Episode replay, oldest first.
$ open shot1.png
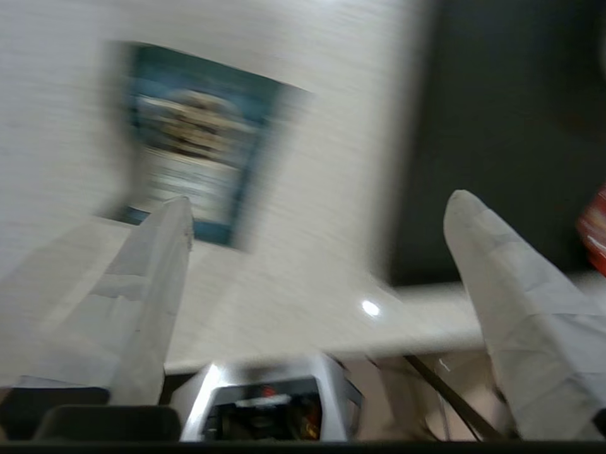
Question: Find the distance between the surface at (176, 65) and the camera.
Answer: 0.172 m

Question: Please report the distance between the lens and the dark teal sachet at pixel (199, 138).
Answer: 0.185 m

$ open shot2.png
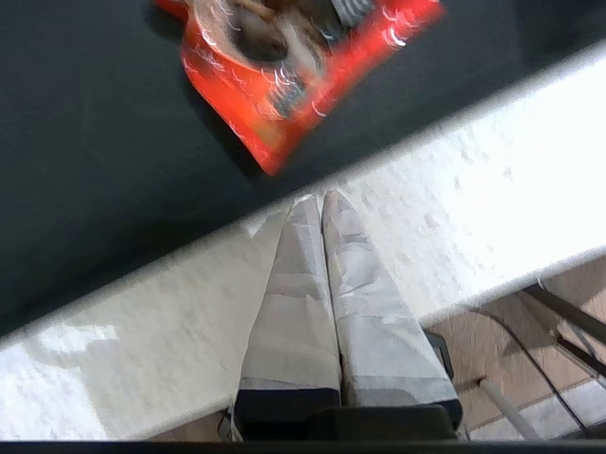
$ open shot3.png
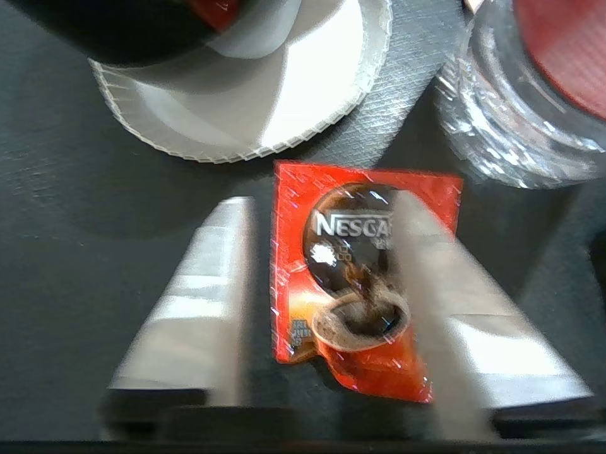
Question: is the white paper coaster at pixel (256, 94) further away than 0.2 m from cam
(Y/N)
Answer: N

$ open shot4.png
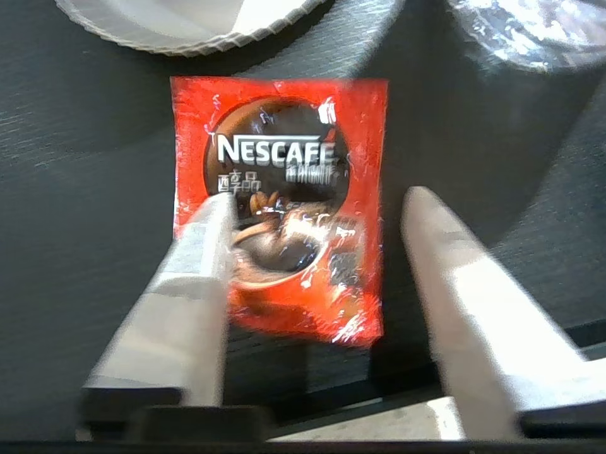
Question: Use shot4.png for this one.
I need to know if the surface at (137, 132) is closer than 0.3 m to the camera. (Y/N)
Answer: Y

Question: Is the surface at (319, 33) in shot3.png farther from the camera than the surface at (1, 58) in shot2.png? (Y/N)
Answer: Y

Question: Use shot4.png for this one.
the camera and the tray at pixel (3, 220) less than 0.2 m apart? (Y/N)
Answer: Y

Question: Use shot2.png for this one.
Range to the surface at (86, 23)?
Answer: 0.129 m

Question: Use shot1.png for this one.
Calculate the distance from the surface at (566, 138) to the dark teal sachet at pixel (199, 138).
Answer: 0.245 m

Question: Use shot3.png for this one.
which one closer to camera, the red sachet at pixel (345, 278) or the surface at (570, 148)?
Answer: the surface at (570, 148)

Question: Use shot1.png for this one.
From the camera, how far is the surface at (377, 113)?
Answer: 0.226 m

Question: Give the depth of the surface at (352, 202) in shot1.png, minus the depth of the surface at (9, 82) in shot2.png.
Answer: 0.106 m

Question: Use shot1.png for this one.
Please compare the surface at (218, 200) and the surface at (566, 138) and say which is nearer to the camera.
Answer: the surface at (218, 200)

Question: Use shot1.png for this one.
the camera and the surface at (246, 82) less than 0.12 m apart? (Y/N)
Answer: N

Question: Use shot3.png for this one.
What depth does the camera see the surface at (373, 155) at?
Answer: 0.163 m

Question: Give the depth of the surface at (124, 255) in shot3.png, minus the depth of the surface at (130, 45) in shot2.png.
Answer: 0.029 m

